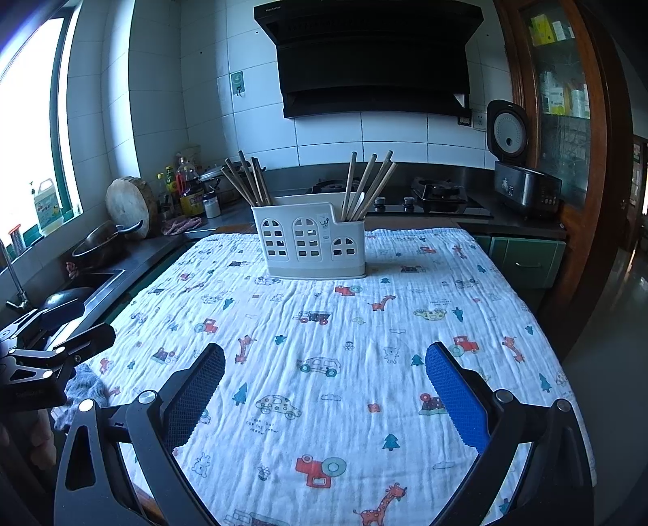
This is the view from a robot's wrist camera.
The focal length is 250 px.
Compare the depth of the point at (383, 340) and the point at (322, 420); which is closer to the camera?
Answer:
the point at (322, 420)
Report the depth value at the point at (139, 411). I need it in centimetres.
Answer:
around 5.5 cm
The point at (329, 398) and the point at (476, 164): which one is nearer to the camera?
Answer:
the point at (329, 398)
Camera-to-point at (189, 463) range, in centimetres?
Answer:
around 17.5 cm
